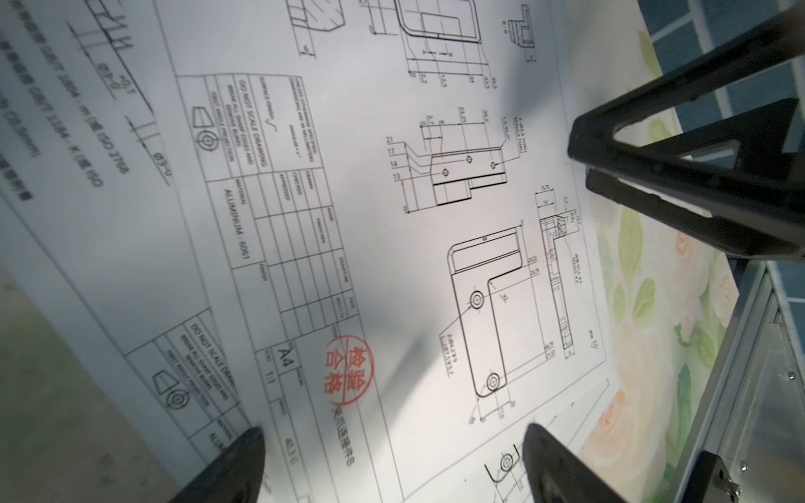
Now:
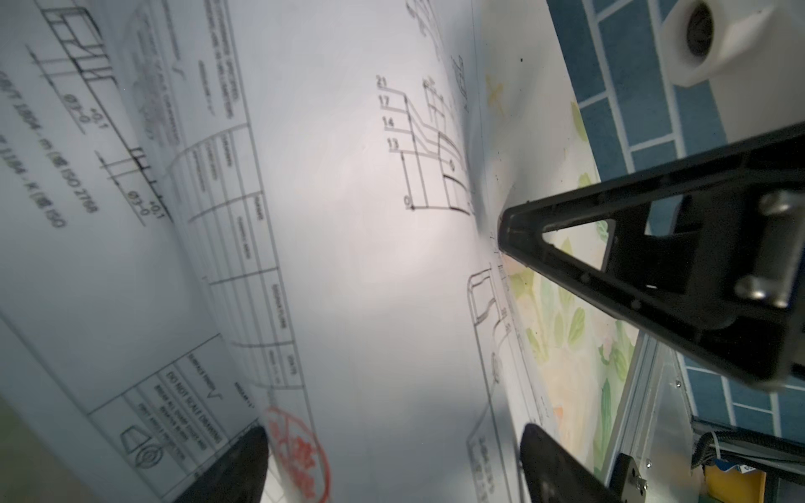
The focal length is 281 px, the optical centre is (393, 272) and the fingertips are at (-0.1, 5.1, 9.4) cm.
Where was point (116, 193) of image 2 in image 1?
[144, 155]
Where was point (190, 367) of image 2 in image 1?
[211, 321]
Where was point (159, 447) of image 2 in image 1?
[186, 392]
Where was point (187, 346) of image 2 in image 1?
[208, 300]
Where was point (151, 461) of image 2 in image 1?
[179, 404]
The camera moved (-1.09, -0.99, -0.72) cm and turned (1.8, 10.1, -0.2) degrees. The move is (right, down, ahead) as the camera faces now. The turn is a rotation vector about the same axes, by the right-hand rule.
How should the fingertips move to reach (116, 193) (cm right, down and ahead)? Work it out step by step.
In image 1: (144, 155)
Lens distortion: small
Without the rotation = (144, 155) rotated by (-1.8, -10.1, 0.2) degrees = (43, 142)
Shift in x = 43 - 116 = -73 px
Pixels from centre = 43 - 393 = -350 px
Depth = (focal length × move right - pixels from centre × move ahead) / shift = (281 × (-1.09) - (-350) × (-0.72)) / (-73) = (-306.29 - 252) / (-73) = -558.29 / (-73) = 7.6 cm
Right of the camera ≈ -7.5 cm
Down from the camera ≈ -2.0 cm
Offset = (right, down, depth) - fingertips = (-7.5, -2.0, 7.6) - (-0.1, 5.1, 9.4) = (-7.4, -7.1, -1.8) cm
Would the fingertips close on that exact spot? no
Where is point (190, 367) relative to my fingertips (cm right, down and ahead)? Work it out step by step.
In image 1: (211, 321)
Lens distortion: small
Without the rotation = (211, 321) rotated by (-1.8, -10.1, 0.2) degrees = (129, 337)
Shift in x = 129 - 190 = -61 px
Pixels from centre = 129 - 393 = -264 px
Depth = (focal length × move right - pixels from centre × move ahead) / shift = (281 × (-1.09) - (-264) × (-0.72)) / (-61) = (-306.29 - 190.08) / (-61) = -496.37 / (-61) = 8.1 cm
Right of the camera ≈ -5.9 cm
Down from the camera ≈ 2.6 cm
Offset = (right, down, depth) - fingertips = (-5.9, 2.6, 8.1) - (-0.1, 5.1, 9.4) = (-5.8, -2.5, -1.3) cm
Would the fingertips close on that exact spot? no
